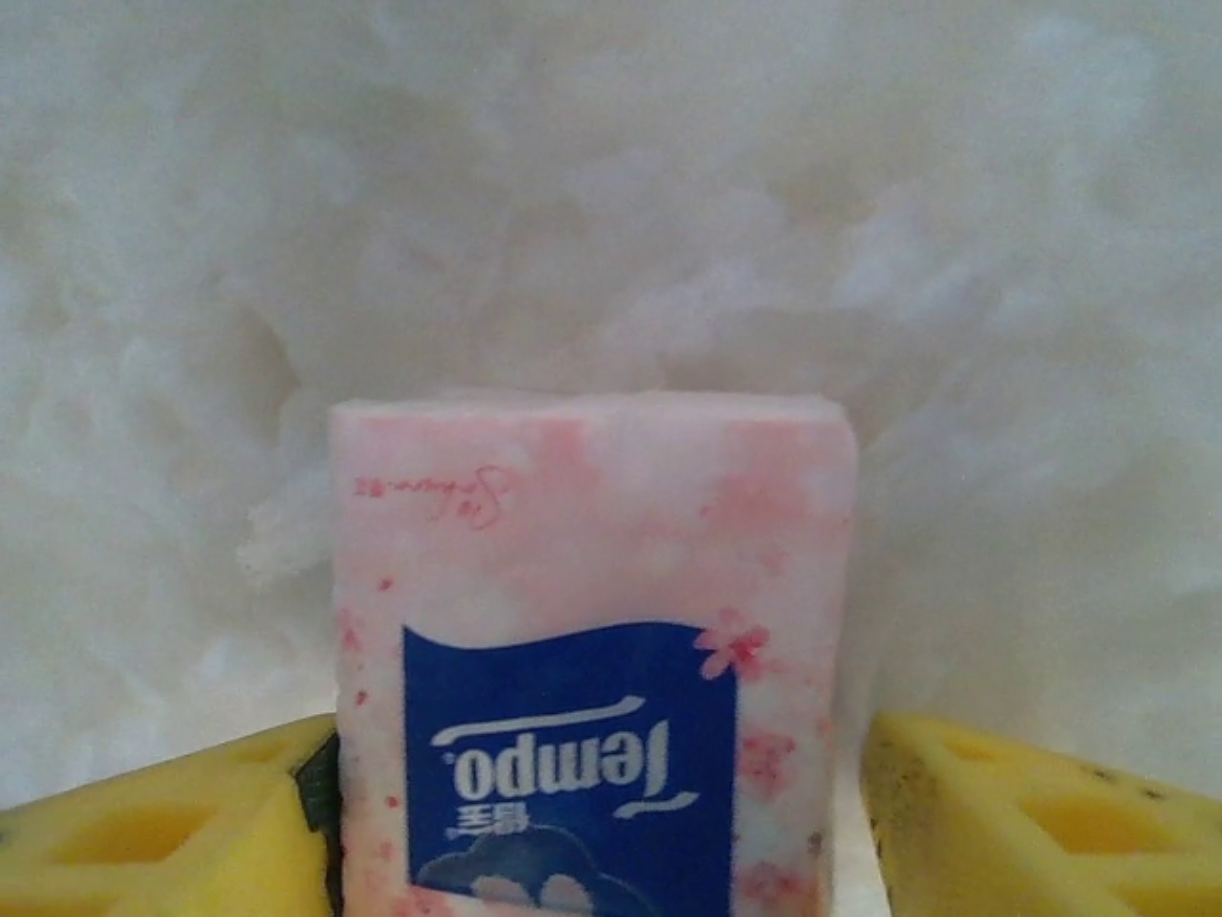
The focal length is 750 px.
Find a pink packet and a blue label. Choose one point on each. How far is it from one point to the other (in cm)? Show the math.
Pink packet: at (592, 587), depth ≈ 6.9 cm
Blue label: at (569, 759), depth ≈ 7.0 cm
Offset across the image ≈ 1.7 cm
Depth offset = 7.0 - 6.9 = 0.1 cm
Distance = sqrt(offset across the image^2 + depth offset^2) = sqrt(1.7^2 + 0.1^2) = 1.7 cm
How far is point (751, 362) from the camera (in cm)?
9.2
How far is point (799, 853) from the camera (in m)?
0.068
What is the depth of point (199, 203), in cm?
10.6
